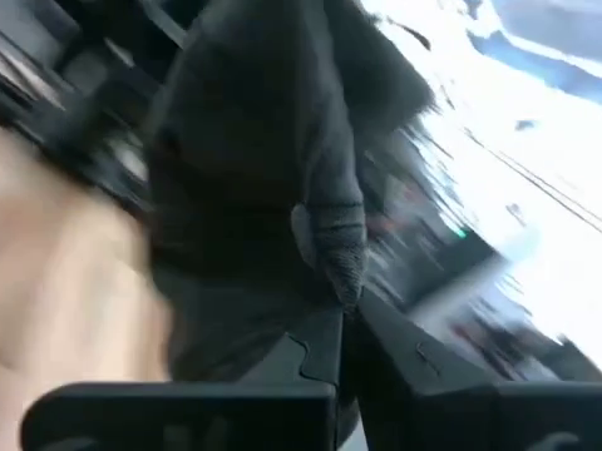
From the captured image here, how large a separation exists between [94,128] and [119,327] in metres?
0.253

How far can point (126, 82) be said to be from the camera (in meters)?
0.480

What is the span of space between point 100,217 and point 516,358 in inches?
137.53

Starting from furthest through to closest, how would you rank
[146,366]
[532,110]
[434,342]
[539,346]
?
[532,110] → [539,346] → [146,366] → [434,342]

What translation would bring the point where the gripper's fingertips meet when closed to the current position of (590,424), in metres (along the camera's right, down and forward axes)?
(0.014, -0.001, -0.073)

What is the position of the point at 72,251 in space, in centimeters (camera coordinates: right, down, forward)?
(-24.5, 2.8, 43.7)

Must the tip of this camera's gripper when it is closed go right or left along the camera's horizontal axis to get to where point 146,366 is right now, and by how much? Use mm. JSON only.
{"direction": "left", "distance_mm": 170}

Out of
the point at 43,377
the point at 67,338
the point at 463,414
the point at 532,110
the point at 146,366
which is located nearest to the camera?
the point at 463,414

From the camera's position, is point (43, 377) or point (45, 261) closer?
point (43, 377)

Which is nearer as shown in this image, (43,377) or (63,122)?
(43,377)

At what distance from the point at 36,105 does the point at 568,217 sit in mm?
4034

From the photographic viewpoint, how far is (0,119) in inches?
18.51

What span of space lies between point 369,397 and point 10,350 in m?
0.343

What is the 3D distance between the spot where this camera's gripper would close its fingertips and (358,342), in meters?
0.024

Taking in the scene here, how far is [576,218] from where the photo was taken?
3.482 m

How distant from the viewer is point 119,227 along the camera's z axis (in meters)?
0.535

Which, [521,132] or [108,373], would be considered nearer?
[108,373]

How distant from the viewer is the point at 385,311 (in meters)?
0.086

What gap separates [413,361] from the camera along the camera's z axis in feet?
0.212

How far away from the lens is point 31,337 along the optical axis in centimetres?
33.7

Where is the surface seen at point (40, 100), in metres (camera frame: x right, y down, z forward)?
(-0.339, -0.162, 0.530)

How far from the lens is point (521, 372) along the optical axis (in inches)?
121.60

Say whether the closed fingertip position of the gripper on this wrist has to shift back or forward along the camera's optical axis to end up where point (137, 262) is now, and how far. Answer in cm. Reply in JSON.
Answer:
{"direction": "forward", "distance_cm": 40.7}

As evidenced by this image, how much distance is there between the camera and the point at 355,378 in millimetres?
90

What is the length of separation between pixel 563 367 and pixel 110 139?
348.0cm

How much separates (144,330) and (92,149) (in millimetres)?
245

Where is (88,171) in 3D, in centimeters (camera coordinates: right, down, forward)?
(-27.6, -7.1, 53.0)
